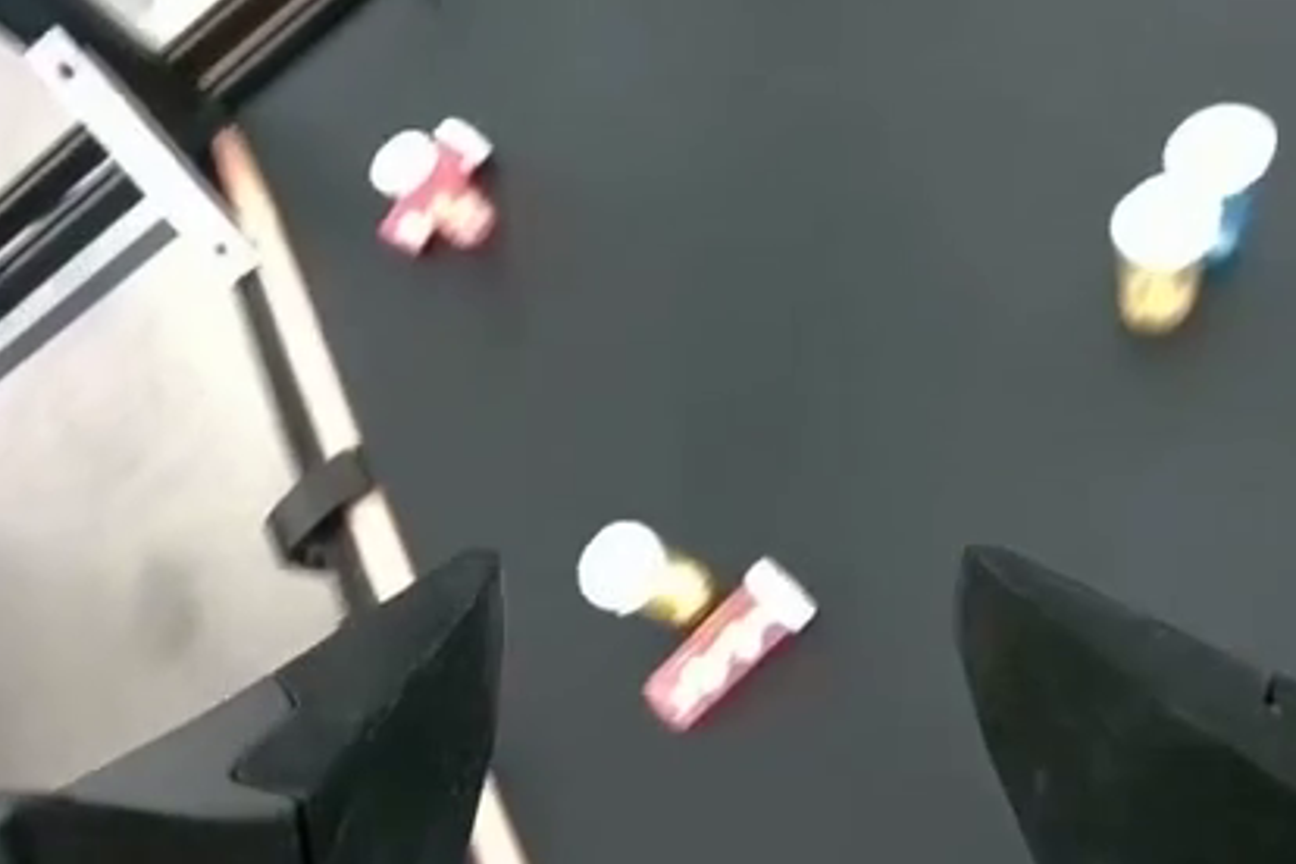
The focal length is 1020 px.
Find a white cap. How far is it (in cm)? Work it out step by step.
Location: (1222, 145)
Opposite edges: (1177, 126), (1270, 164)
Apparent span = sqrt((1270 - 1177)^2 + (164 - 126)^2) = 100 px
Physical span: about 2.8 cm
Distance = focal length * physical span / apparent span = 1020 * 2.8 / 100 = 28.6 cm
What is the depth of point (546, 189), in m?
0.483
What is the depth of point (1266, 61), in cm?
36.4
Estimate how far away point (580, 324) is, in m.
0.449
